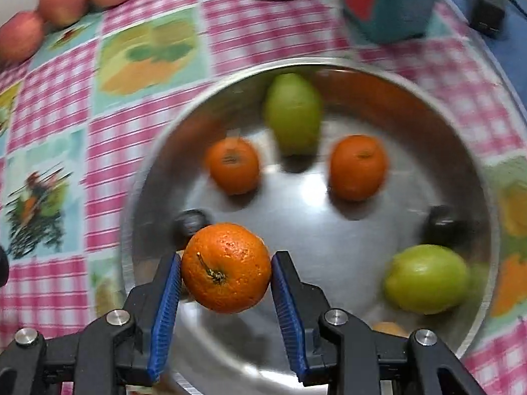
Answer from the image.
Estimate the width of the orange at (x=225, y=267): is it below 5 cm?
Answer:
yes
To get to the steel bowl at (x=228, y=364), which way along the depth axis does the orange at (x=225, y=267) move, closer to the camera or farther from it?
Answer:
farther
